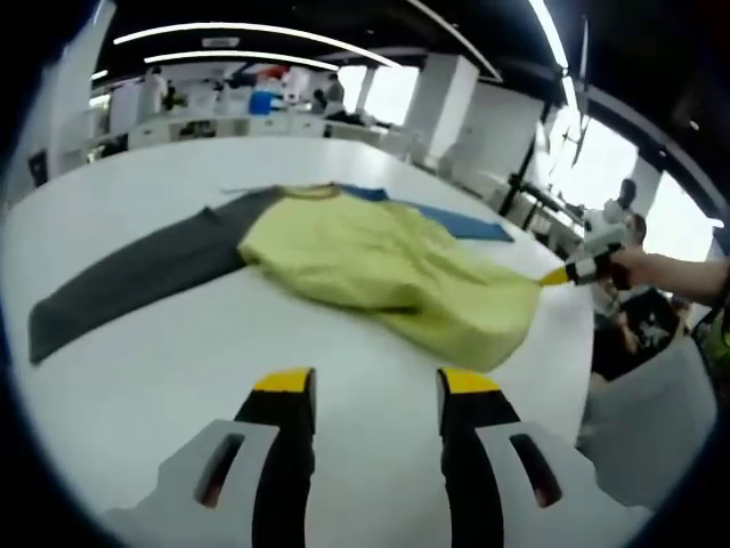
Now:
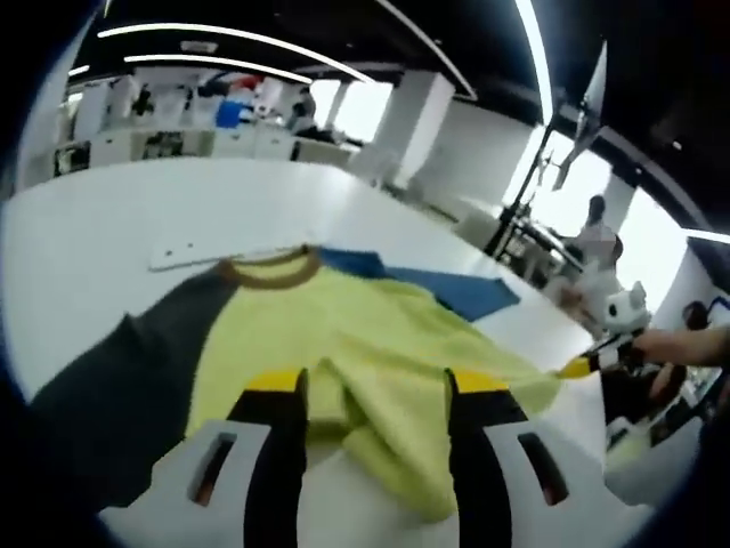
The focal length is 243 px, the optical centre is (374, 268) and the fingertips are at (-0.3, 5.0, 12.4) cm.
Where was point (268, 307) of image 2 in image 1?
[305, 209]
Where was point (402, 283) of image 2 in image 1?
[400, 204]
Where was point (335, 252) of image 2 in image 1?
[353, 188]
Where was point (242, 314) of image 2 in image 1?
[287, 210]
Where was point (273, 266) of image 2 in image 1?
[307, 191]
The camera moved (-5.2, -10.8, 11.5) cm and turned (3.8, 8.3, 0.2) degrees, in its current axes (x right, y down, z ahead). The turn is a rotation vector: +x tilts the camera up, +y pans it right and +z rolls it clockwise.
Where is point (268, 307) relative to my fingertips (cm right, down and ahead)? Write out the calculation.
Same point in image 1: (305, 209)
Lens distortion: too large to triangulate
Depth by eye ≈ 22.3 cm
Right of the camera ≈ -10.5 cm
Down from the camera ≈ 3.9 cm
From the fingertips = (right, down, depth) − fingertips = (-10.5, 3.9, 22.3) − (-0.3, 5.0, 12.4) = (-10.2, -1.1, 9.9) cm
Between the fingers? no
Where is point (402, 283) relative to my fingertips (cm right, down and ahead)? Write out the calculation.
Same point in image 1: (400, 204)
Lens distortion: small
Without the rotation = (400, 204) rotated by (-3.8, -8.3, -0.2) degrees = (364, 221)
Parallax in y = 221 − 283 = -62 px
Pixels from centre = 221 − 268 = -47 px
Depth = (focal length × move down − pixels from centre × move ahead) / parallax = (243 × (-10.8) − (-47) × 11.5) / (-62) = (-2624.4 − (-540.5)) / (-62) = -2083.9 / (-62) = 33.6 cm
Right of the camera = (x − centre x) × depth / focal length = (402 − 374) × 33.6 / 243 = 3.9 cm
Down from the camera = (y − centre y) × depth / focal length = (283 − 268) × 33.6 / 243 = 2.1 cm
From the fingertips = (right, down, depth) − fingertips = (3.9, 2.1, 33.6) − (-0.3, 5.0, 12.4) = (4.2, -2.9, 21.2) cm
Between the fingers? no
